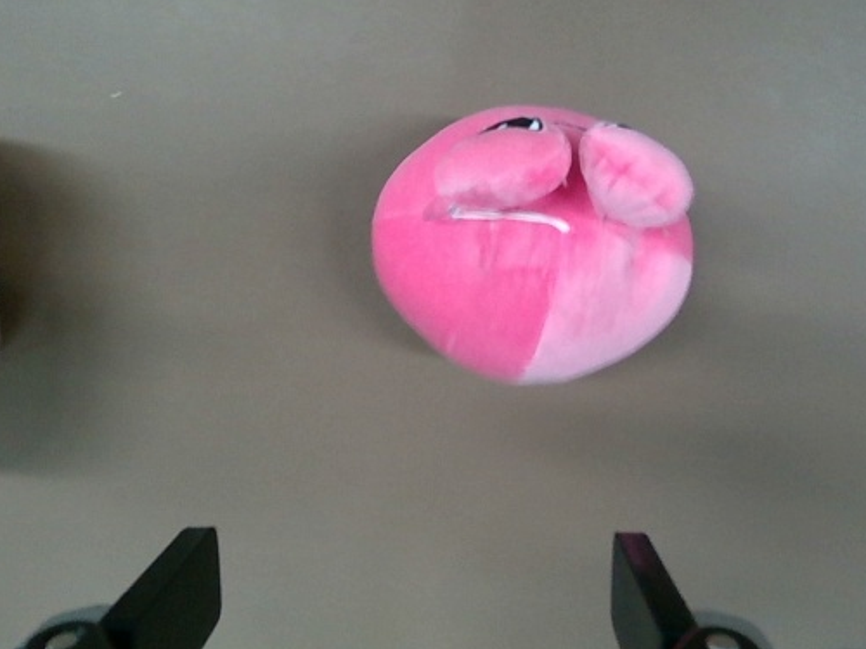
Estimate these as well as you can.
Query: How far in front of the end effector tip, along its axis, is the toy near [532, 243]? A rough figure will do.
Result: Roughly 7 in.
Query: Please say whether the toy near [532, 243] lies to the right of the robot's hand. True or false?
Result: true
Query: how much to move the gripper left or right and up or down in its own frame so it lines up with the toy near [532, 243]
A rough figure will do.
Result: Right by 2 in, up by 3 in.
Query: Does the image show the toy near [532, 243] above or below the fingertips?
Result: Above.
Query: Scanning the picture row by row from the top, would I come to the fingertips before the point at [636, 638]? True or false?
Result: True.
